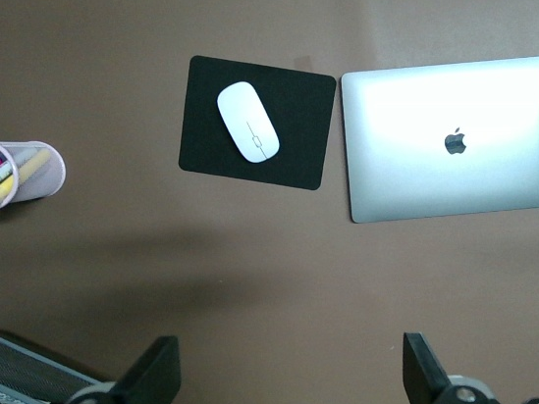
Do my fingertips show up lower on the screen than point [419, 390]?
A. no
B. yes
A
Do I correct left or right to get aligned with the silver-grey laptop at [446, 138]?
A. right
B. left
A
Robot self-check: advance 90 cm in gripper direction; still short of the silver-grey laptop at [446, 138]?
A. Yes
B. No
B
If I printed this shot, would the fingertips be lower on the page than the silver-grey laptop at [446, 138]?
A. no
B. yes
B
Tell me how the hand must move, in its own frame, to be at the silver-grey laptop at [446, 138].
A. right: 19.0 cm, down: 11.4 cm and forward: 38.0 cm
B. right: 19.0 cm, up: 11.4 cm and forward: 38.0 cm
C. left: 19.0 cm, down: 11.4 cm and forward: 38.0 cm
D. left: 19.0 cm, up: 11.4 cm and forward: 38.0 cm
B
